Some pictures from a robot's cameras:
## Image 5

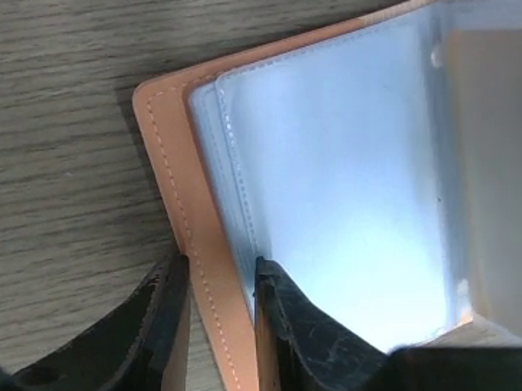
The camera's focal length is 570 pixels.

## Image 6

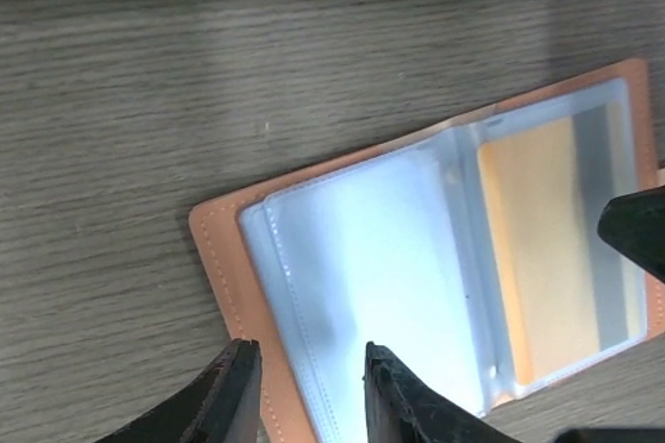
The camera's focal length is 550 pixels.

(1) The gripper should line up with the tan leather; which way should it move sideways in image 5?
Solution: left
